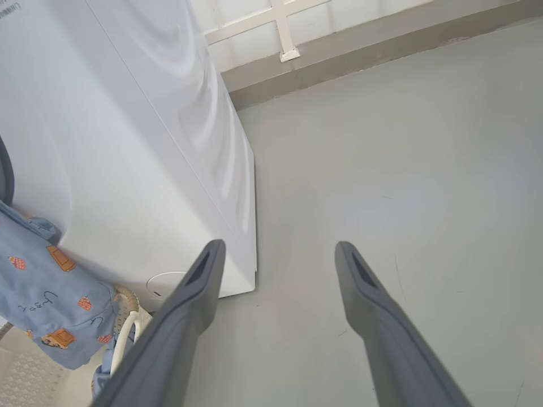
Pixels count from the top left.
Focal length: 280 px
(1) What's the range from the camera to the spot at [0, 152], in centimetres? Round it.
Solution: About 27 centimetres
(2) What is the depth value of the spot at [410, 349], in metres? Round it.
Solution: About 0.07 metres
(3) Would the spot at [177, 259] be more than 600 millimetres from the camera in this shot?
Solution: No
